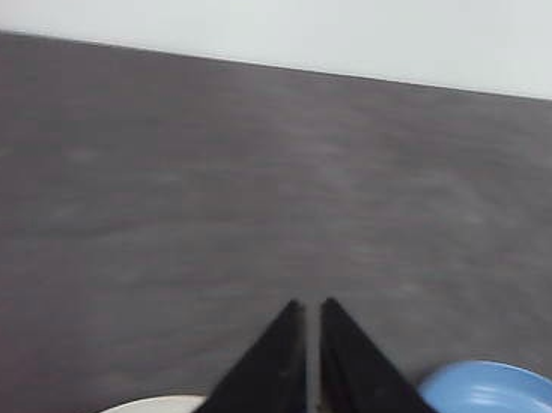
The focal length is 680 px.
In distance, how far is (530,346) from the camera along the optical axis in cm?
62.0

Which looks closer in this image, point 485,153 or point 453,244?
point 453,244

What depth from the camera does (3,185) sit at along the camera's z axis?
558 millimetres

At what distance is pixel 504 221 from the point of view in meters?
0.76

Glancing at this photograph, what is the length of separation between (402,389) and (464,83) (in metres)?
0.94

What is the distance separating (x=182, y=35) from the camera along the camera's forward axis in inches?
30.57

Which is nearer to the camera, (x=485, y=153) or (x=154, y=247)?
(x=154, y=247)

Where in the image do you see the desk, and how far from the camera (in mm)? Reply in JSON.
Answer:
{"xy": [272, 186], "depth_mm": 670}

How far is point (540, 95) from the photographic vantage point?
1.03m

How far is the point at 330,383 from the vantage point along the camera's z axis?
0.10 meters

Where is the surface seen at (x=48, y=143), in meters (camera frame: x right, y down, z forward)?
(-0.200, -0.056, 0.614)

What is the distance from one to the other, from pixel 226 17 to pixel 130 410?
1.604 ft

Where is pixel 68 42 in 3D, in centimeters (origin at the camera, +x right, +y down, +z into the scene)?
(-22.4, -17.8, 74.3)

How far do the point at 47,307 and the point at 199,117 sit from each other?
0.29 m

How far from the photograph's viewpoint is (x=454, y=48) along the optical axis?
918 millimetres

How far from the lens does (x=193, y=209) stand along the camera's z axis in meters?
0.61

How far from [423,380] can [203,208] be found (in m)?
0.24

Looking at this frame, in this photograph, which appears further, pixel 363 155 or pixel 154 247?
pixel 363 155
